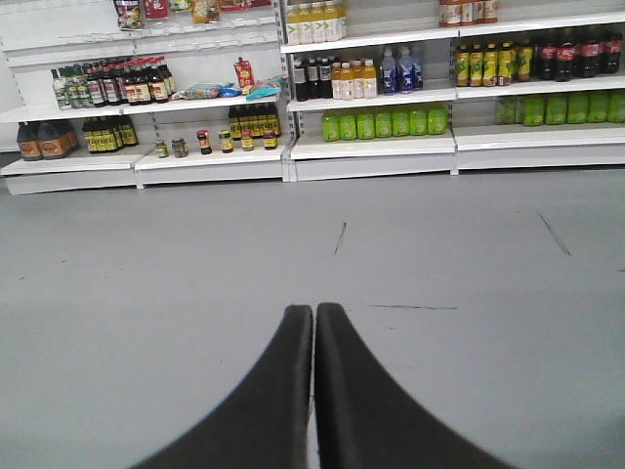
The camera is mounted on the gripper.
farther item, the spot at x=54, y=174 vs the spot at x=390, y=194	spot at x=54, y=174
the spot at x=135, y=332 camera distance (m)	1.65
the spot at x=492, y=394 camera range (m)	1.25
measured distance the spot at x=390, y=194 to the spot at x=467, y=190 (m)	0.38
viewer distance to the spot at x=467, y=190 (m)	2.40
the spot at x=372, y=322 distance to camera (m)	1.56
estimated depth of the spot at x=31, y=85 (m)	3.20
